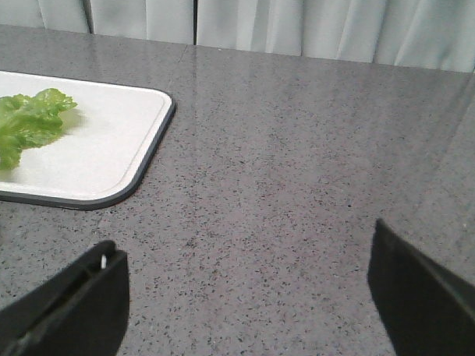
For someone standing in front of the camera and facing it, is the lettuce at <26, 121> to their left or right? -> right
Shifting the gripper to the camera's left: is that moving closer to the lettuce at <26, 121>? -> yes
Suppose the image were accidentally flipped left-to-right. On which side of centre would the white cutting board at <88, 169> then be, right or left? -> right
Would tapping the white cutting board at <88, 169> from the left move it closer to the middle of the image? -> yes
